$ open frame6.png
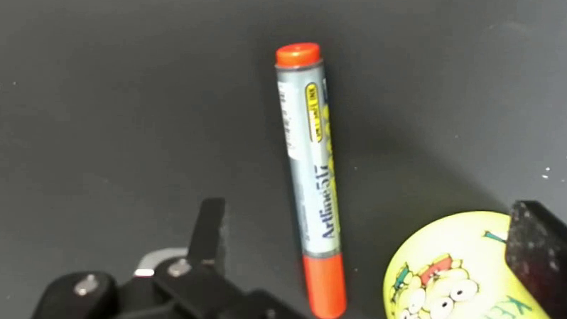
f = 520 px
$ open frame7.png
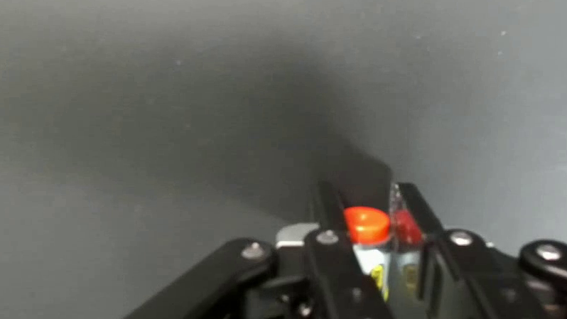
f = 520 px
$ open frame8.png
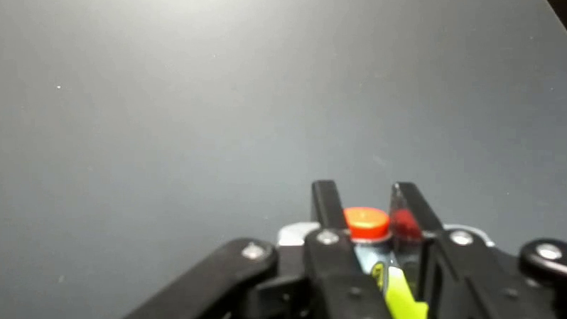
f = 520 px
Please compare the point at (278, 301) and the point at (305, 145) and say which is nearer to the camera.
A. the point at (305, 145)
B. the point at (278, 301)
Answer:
B
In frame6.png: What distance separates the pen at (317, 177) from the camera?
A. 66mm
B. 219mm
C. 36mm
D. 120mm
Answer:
B
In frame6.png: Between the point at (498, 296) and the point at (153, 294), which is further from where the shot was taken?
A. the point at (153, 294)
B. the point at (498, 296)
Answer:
B
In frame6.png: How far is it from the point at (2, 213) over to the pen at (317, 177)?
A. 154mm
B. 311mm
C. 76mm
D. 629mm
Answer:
A
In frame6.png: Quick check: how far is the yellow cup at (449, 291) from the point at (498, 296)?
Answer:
20mm
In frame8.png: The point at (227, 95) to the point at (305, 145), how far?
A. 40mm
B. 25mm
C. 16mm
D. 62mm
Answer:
D
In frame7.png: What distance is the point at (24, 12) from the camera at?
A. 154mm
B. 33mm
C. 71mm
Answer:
A
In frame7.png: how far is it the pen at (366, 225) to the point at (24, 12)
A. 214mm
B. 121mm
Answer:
B
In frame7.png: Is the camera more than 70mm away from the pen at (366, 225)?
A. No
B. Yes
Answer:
B
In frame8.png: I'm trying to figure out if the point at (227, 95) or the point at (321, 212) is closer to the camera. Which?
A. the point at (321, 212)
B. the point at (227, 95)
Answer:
A
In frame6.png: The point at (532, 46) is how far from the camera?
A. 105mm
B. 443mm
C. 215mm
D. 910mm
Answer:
C
